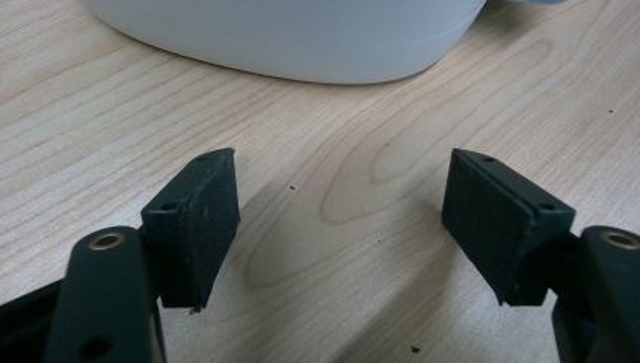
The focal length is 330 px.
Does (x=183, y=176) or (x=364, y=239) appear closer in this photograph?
(x=183, y=176)

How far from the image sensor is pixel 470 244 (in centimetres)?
8.0

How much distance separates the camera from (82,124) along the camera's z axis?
0.399 feet

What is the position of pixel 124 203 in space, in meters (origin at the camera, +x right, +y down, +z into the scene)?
(-0.065, 0.007, 0.108)

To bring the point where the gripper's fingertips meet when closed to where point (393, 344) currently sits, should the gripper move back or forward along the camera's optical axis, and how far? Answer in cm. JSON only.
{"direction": "back", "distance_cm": 2.1}

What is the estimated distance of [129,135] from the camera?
0.12 metres

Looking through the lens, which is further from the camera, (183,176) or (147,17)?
(147,17)

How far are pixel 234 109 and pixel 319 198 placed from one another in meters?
0.05

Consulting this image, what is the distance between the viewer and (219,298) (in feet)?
0.32

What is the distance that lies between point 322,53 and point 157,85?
0.07 metres

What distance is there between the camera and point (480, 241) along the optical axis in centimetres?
7.6

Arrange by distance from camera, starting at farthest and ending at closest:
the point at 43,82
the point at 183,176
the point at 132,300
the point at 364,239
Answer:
the point at 43,82, the point at 364,239, the point at 183,176, the point at 132,300

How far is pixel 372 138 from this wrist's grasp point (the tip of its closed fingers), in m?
0.02

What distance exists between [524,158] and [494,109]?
0.02 m

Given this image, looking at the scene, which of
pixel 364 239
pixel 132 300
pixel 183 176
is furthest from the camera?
pixel 364 239

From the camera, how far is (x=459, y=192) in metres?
0.09

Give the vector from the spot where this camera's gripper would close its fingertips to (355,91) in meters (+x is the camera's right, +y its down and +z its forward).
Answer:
(0.004, -0.038, 0.018)

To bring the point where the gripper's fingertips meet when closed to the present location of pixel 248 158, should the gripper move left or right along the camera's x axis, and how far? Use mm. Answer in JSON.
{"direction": "left", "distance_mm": 35}

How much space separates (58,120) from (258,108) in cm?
7.5

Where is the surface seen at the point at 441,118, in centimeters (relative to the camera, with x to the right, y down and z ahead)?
(4.6, -2.4, 12.4)

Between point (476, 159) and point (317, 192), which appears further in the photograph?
point (317, 192)

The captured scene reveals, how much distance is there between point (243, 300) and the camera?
0.314 feet

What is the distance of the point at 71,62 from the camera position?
0.13 m

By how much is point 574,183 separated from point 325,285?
93 mm

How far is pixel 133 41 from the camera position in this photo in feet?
0.46

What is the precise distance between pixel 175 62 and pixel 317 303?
11.0cm

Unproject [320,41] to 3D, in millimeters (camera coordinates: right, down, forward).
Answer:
(0, -46, 108)
